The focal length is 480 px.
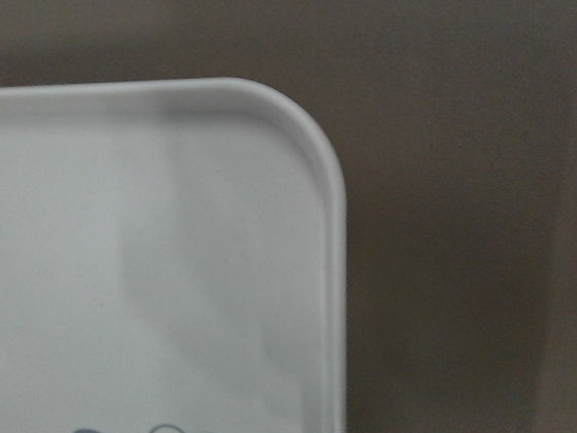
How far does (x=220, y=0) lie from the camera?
0.598 ft

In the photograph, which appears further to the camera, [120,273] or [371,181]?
[120,273]

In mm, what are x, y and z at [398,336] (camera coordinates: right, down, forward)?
(42, 46, 184)

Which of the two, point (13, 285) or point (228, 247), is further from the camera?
point (13, 285)

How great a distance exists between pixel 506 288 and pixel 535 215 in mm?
28

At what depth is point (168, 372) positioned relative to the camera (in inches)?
8.03

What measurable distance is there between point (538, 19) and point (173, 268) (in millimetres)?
160

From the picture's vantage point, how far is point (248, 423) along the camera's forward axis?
199 millimetres

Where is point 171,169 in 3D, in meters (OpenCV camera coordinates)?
(-0.047, -0.019, 0.192)

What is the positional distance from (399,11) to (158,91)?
0.314ft

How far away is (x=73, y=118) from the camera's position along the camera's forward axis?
20.0cm

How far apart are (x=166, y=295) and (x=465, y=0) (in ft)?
0.515

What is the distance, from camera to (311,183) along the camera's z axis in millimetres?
179

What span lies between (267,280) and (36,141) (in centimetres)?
11.5

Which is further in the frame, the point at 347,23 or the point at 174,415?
the point at 174,415

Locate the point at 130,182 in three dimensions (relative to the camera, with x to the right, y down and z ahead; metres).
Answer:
(-0.064, -0.014, 0.196)

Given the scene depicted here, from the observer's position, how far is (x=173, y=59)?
7.55 inches

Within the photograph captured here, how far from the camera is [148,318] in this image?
203mm

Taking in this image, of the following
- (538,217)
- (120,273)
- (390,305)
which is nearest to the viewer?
(538,217)

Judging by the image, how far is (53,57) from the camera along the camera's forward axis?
0.209 m

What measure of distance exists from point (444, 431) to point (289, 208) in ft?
0.346

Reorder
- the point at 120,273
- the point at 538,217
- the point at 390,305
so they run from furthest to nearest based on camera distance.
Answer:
the point at 120,273 → the point at 390,305 → the point at 538,217

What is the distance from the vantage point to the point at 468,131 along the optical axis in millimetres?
163
